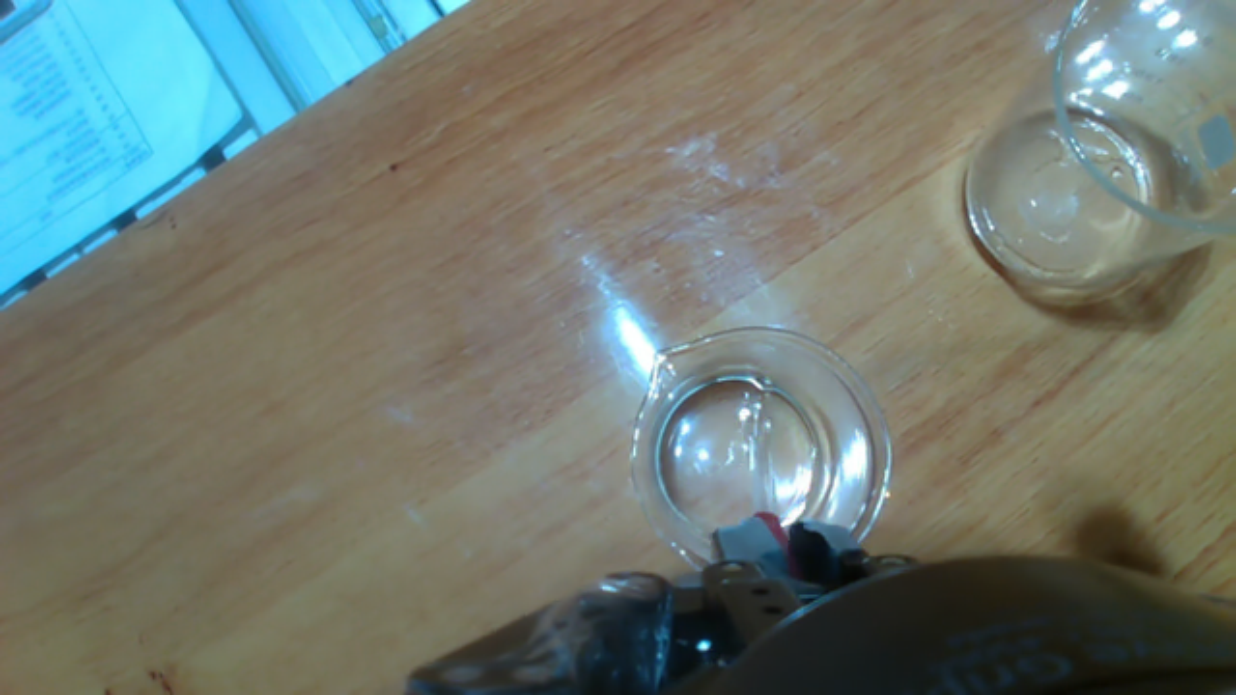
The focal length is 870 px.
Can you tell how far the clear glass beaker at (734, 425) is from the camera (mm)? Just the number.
327

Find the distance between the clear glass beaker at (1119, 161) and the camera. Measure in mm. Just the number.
330

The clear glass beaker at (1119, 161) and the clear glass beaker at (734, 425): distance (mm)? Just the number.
176

